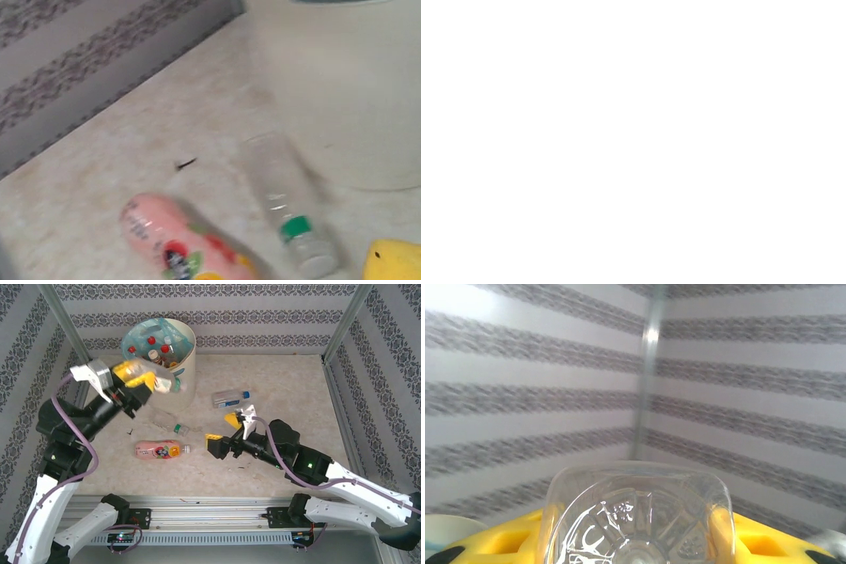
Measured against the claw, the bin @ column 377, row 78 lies right.
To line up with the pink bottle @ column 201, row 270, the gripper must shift right.
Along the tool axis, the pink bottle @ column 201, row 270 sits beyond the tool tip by 21 centimeters.
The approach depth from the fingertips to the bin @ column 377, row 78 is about 25 centimeters.
